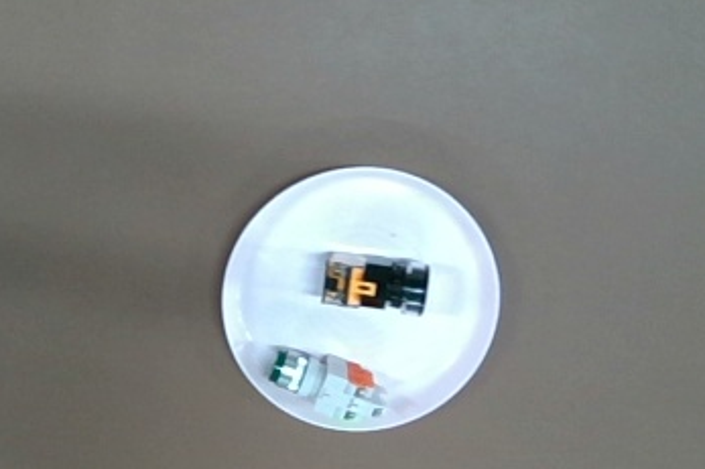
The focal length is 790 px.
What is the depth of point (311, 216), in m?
0.525
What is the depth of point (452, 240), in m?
0.525
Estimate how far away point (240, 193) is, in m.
0.525
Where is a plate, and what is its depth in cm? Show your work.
Location: (385, 214)
Edges: (222, 298), (498, 298)
Size in the image = 498 - 222 = 276 px
True size ~ 18.7 cm
Depth = focal length * true size / size in the image = 790 * 18.7 / 276 = 53.5 cm
